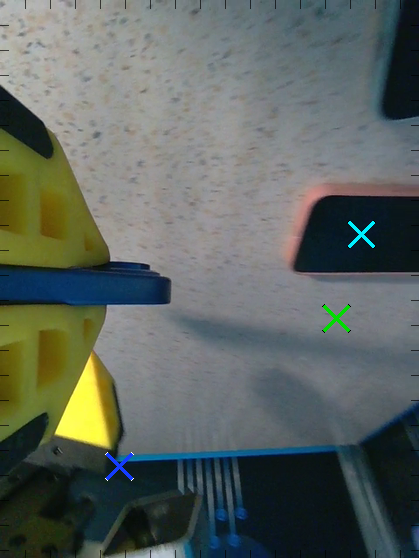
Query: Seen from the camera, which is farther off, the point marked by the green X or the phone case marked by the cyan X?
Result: The point marked by the green X is farther.
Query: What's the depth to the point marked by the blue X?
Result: Depth: 25.2 inches.
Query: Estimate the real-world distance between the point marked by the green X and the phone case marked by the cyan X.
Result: Around 4.7 inches.
